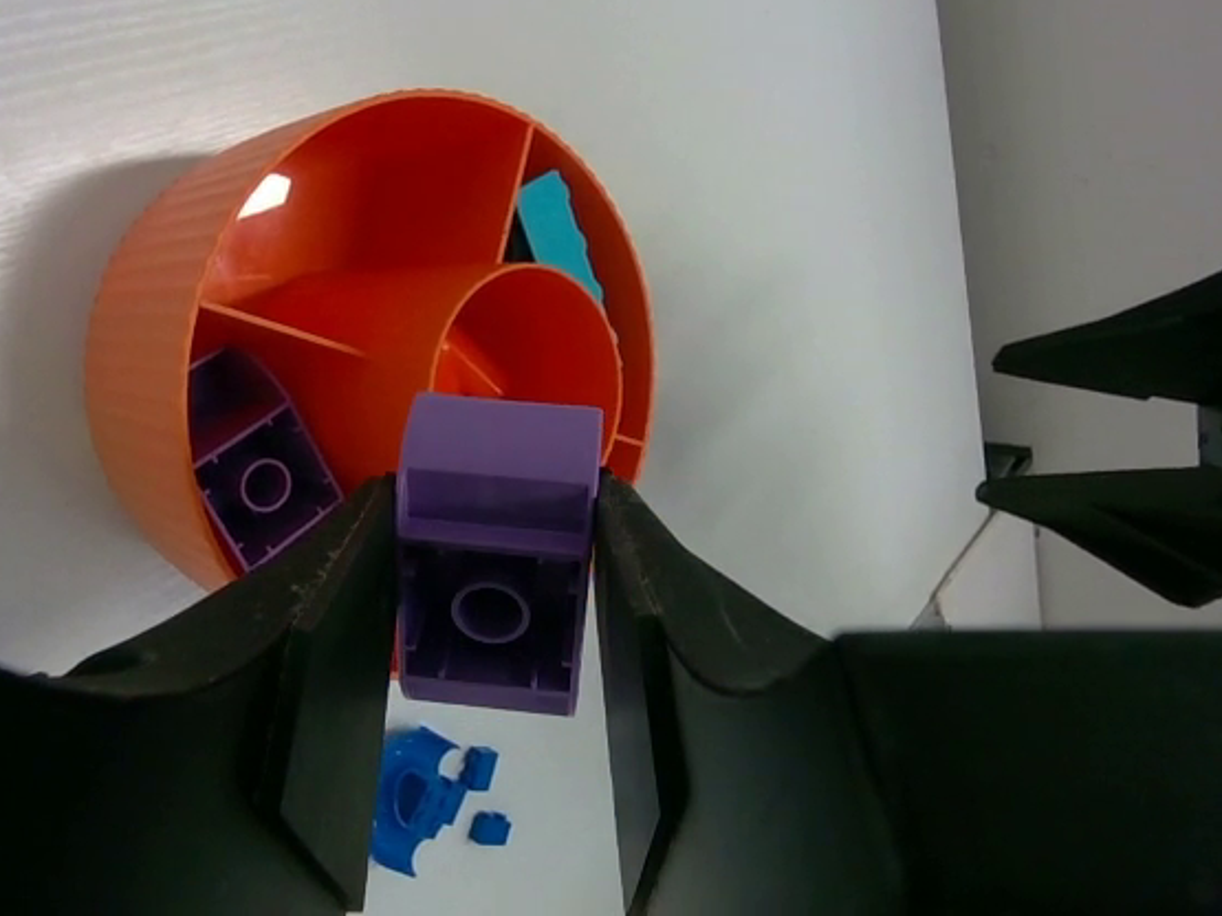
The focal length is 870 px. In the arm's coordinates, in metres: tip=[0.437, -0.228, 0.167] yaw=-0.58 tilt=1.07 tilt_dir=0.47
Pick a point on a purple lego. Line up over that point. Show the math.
Purple lego: at (494, 619)
Where the gripper would land: (495, 496)
Offset right in the image ≈ -0.003 m
Offset up in the image ≈ -0.020 m
Image right, in the arm's axes = (cos(yaw), sin(yaw)) = (cos(-0.58), sin(-0.58)) = (0.836, -0.548)
Image up, in the arm's axes = (-sin(yaw), cos(yaw)) = (0.548, 0.836)
Move = offset right × image right + offset up × image up = -0.003 × (0.836, -0.548) + (-0.020) × (0.548, 0.836) = (-0.013, -0.015) m
New position = tip + move = (0.437, -0.228) + (-0.013, -0.015) = (0.424, -0.243) m
Distance to move = √((-0.013)² + (-0.015)²) = 0.01985 m
Already lined up (within 0.02 m)? 0.01985 < 0.02, so yes
